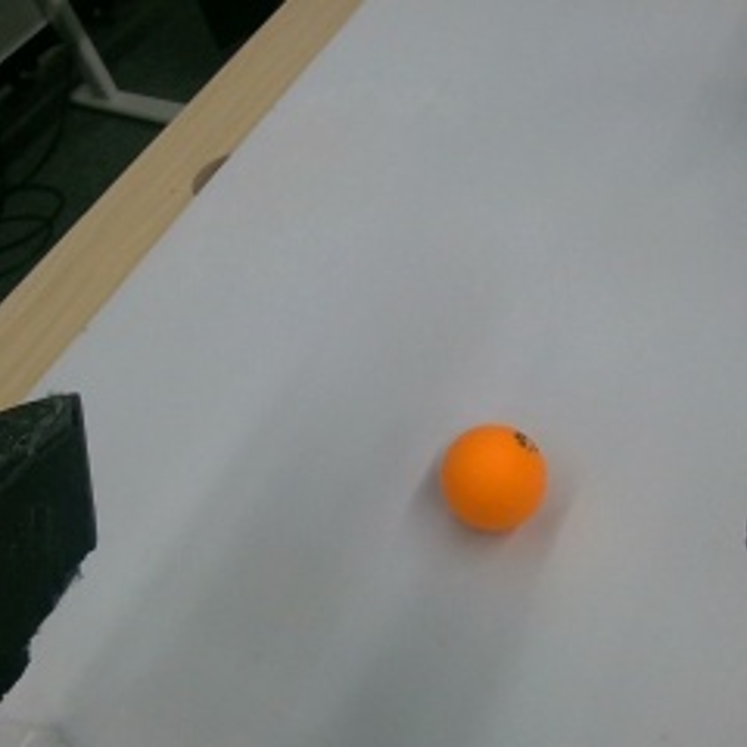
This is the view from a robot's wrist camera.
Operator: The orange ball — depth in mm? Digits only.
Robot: 248
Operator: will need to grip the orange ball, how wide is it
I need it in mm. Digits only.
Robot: 38
